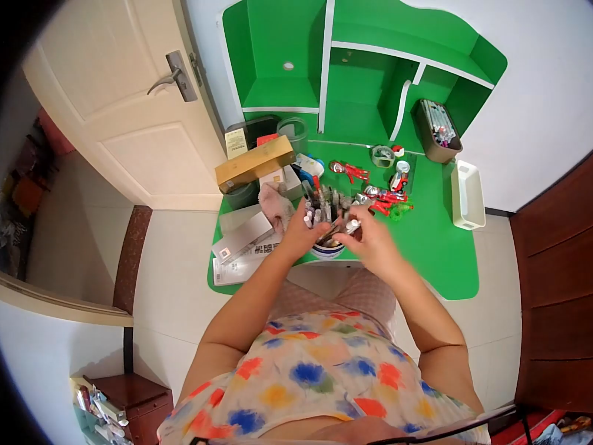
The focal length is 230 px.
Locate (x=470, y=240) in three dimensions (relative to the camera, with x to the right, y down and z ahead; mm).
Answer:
(484, 47, 498)

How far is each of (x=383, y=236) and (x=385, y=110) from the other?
559mm

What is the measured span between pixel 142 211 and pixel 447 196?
184.1cm

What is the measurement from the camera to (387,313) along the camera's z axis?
23.21 inches

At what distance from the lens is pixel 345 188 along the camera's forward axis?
22.82 inches

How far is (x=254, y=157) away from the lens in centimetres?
46.0

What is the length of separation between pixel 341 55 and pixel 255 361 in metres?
0.78

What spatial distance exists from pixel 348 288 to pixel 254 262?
336 millimetres

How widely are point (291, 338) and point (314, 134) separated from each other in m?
0.56

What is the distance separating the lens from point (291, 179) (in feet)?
1.72

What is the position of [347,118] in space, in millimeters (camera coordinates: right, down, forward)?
(157, -338, 672)

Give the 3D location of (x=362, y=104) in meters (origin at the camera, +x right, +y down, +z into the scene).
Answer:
(0.210, -0.401, 0.669)

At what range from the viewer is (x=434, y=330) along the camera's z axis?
317 millimetres

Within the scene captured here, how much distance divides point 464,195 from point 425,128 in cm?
25.0

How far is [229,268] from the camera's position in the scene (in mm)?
499

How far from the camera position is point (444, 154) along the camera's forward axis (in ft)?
1.83

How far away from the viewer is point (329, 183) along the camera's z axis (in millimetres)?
578

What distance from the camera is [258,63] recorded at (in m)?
0.60
